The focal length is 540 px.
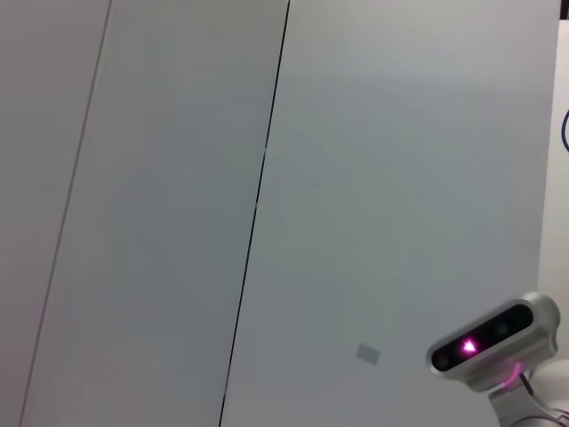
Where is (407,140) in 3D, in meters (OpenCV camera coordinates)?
(0.183, -0.108, 0.769)

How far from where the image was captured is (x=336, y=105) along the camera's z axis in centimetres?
80.3

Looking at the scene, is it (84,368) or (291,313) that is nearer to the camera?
(84,368)

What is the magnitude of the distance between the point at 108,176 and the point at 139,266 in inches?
4.12

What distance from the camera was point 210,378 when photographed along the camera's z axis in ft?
2.384

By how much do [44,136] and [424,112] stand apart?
524 millimetres

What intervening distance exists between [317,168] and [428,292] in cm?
23.3

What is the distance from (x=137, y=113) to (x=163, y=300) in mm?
207

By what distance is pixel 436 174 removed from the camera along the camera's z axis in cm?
75.2

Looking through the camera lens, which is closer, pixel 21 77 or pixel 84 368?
pixel 21 77

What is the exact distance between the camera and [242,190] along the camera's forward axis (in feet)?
2.494

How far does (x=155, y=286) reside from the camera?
584mm

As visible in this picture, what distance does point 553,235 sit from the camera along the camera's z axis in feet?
6.170

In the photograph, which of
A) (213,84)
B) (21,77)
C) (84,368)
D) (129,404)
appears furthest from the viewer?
(213,84)

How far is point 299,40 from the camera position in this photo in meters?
0.834

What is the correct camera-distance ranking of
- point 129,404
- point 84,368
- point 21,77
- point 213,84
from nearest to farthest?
point 21,77 → point 84,368 → point 129,404 → point 213,84

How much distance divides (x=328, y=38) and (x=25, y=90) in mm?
522

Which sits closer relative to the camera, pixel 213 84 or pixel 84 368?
pixel 84 368

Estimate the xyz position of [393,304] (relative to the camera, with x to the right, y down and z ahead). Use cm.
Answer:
(15.7, 12.1, 74.1)

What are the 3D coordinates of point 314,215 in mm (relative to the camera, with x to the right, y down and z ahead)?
(52, 0, 787)

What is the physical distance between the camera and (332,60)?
815 millimetres

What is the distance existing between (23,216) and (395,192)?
499 millimetres

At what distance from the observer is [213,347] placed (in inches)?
28.58
